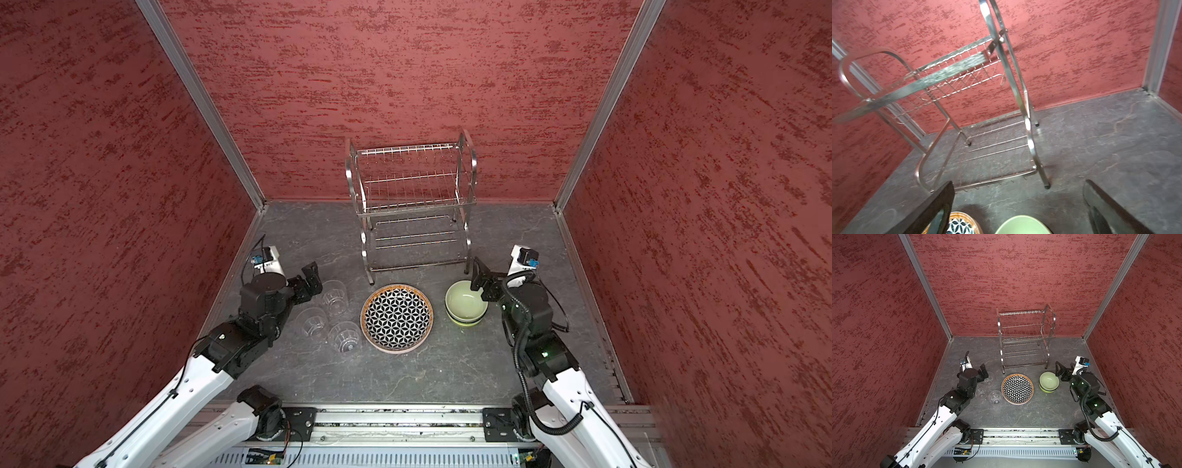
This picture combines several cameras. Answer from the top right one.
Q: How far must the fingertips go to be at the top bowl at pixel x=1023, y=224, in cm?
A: approximately 17.2 centimeters
